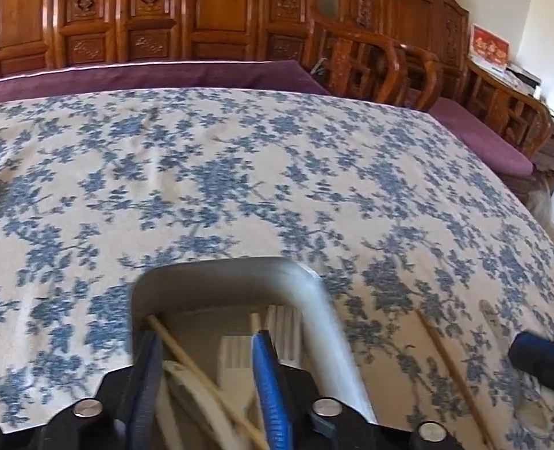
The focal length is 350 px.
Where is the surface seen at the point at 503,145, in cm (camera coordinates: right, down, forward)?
(85.6, -30.3, 110.0)

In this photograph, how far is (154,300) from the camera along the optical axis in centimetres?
22.1

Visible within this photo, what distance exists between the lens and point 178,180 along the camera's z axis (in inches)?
14.64

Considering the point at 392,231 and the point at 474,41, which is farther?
the point at 474,41

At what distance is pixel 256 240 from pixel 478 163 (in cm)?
54.7

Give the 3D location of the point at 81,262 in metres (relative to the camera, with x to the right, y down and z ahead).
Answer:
(-0.162, 0.030, 0.261)

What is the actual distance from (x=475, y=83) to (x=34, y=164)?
1.696 metres

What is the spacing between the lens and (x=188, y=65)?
1.039 meters

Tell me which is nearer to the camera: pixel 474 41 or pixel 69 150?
pixel 69 150

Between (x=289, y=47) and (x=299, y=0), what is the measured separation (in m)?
0.195

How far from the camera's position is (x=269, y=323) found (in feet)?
0.831

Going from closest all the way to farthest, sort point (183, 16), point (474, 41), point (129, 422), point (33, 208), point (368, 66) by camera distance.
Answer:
1. point (129, 422)
2. point (33, 208)
3. point (368, 66)
4. point (183, 16)
5. point (474, 41)

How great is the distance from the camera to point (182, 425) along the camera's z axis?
0.186 m

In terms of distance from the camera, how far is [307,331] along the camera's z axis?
0.802ft

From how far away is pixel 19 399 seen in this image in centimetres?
16.3

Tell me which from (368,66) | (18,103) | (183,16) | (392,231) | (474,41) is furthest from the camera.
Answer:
(474,41)

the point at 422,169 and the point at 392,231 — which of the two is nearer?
the point at 392,231

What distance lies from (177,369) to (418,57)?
37.59 inches

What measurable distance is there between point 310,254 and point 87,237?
205 mm

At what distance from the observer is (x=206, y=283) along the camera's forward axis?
0.231 meters

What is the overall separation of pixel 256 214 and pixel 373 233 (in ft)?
0.420

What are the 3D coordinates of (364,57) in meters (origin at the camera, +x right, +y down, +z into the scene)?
(0.258, -0.463, 0.887)

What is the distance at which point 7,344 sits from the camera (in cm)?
18.8
